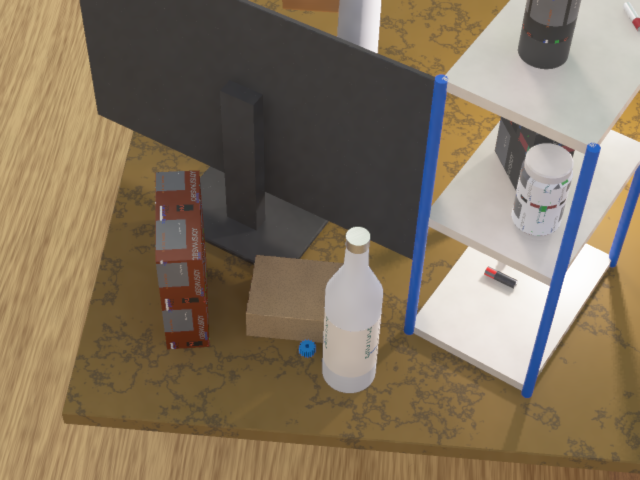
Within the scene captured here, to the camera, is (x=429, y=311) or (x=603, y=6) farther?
(x=429, y=311)

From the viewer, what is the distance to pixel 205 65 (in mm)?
1779

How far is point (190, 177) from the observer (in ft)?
5.75

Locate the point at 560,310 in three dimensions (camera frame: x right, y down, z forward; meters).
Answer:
(0.354, 0.104, 1.856)

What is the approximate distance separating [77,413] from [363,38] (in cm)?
68.9

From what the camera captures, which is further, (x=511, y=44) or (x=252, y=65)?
(x=252, y=65)

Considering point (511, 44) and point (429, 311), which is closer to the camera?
point (511, 44)

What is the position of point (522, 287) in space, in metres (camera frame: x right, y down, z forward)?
(0.302, 0.071, 1.881)

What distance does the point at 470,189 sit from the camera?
5.501 feet

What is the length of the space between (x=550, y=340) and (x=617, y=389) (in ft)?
0.38

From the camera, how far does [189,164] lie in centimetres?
204.7

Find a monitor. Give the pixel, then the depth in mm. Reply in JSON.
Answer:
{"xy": [267, 119], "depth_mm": 1788}

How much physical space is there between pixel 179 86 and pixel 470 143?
1.709ft

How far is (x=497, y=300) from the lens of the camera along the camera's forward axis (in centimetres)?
186.5

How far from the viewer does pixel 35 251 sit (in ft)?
10.22

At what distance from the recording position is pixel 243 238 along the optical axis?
6.356 feet

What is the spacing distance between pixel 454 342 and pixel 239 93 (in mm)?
470

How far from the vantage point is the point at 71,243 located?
3134mm
